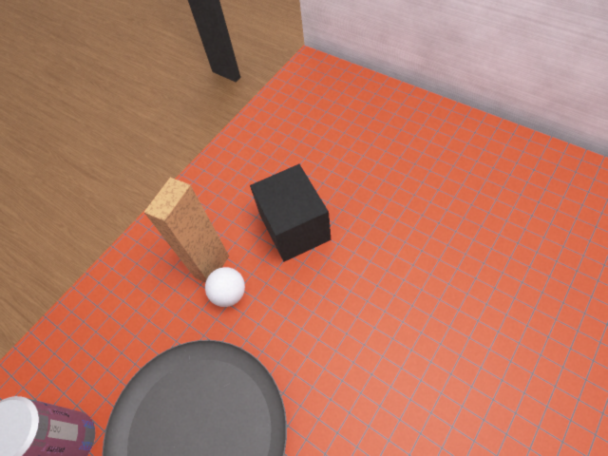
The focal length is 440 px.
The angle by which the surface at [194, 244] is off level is 90 degrees.
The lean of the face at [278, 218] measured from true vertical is 90 degrees.
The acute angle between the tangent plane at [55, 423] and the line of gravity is 0 degrees.
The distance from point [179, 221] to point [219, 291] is 11.9 centimetres.
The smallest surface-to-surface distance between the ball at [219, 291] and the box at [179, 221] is 0.5 centimetres.
